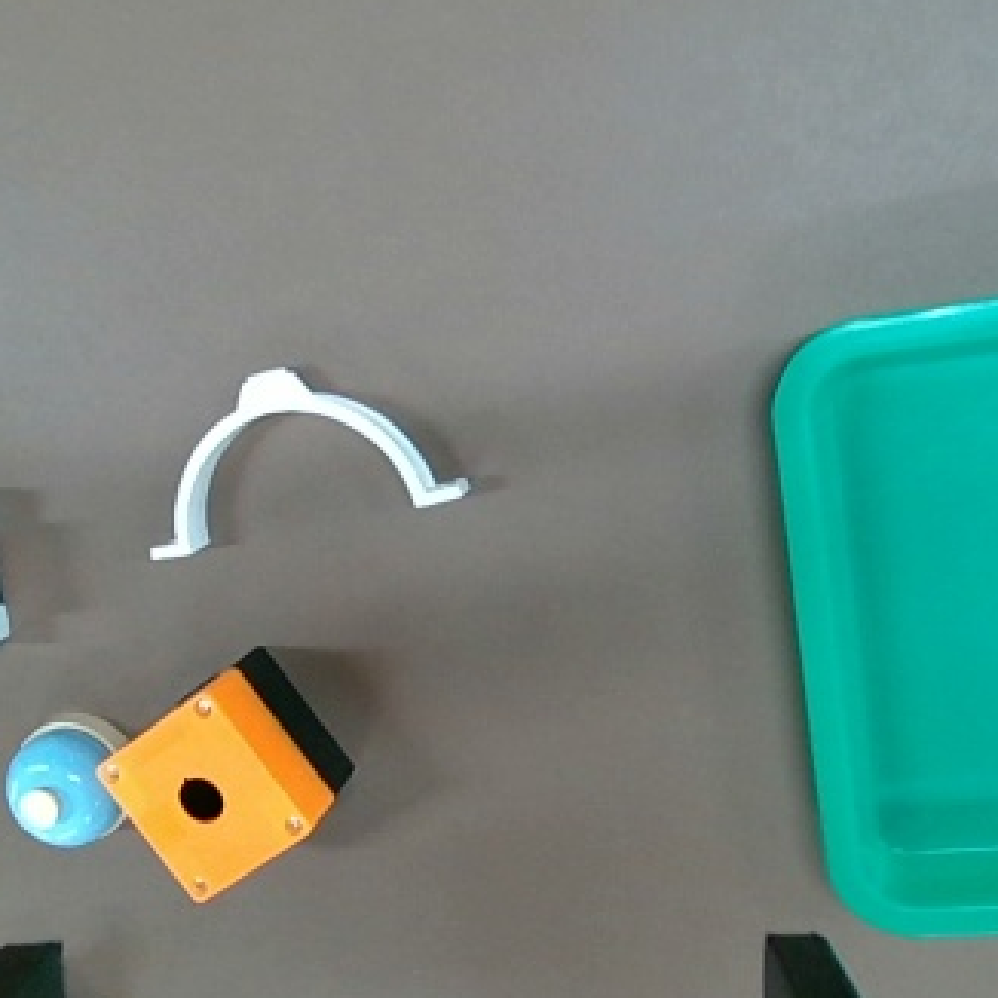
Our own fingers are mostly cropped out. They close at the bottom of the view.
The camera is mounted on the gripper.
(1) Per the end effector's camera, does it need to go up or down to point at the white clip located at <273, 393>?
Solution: Up.
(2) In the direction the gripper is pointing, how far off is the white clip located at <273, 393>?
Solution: About 37.1 centimeters.
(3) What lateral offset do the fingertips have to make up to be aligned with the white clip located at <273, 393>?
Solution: 8.3 centimeters to the left.
